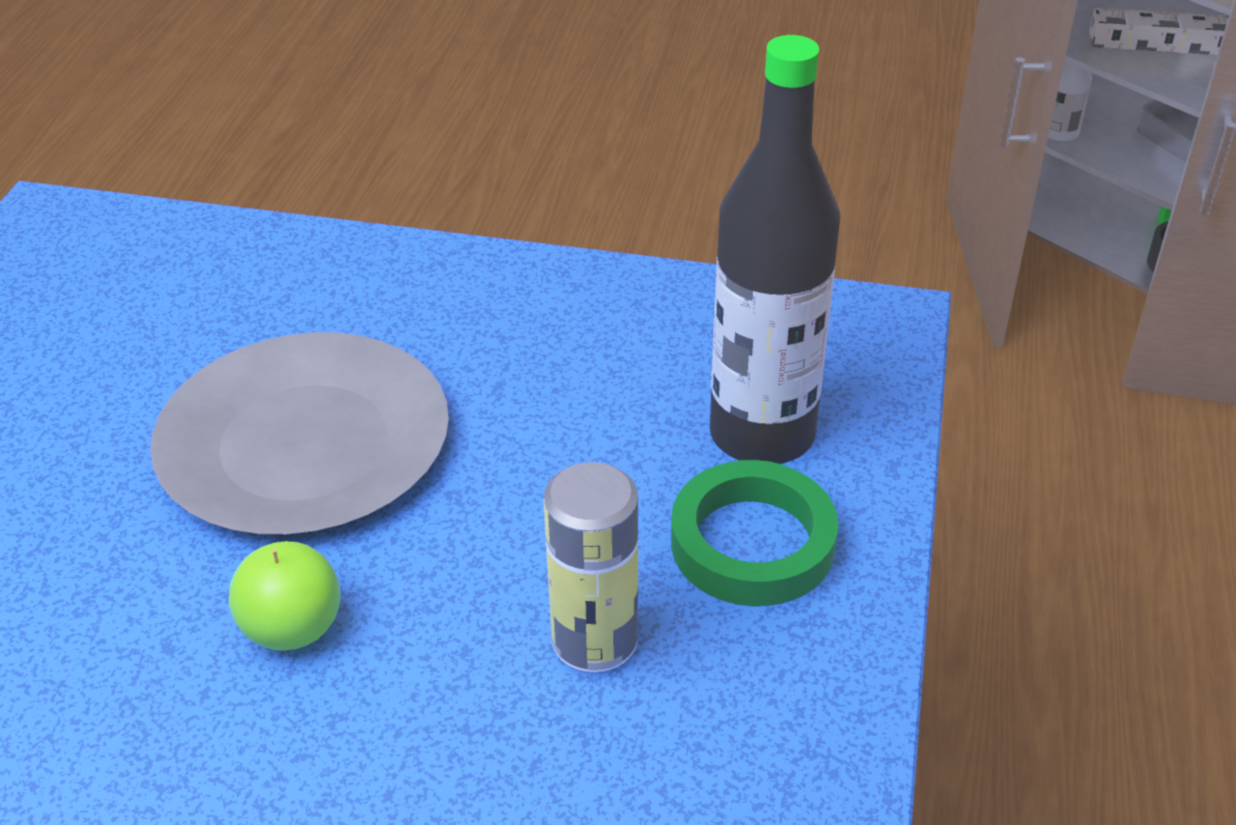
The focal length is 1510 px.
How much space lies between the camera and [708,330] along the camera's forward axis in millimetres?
1154

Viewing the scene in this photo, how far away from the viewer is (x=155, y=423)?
1.055 m

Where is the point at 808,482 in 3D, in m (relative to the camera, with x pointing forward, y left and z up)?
(1.000, -0.127, -0.046)

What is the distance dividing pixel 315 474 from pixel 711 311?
1.097ft

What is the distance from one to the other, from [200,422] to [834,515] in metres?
0.449

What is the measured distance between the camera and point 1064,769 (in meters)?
1.587

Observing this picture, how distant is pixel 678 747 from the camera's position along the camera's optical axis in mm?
875

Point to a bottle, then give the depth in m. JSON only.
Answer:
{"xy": [774, 274], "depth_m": 0.934}

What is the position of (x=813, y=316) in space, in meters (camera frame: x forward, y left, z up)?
(0.966, -0.125, 0.062)

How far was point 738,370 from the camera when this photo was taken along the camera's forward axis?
39.24 inches

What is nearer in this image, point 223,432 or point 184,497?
point 184,497

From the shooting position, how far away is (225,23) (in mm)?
2792

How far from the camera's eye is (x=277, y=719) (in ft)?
2.926

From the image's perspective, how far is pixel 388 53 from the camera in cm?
270.6

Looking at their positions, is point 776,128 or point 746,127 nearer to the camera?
point 776,128

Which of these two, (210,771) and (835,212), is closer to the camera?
(210,771)

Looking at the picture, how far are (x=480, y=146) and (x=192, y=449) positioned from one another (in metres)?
1.508

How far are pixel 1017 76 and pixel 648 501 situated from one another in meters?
1.043
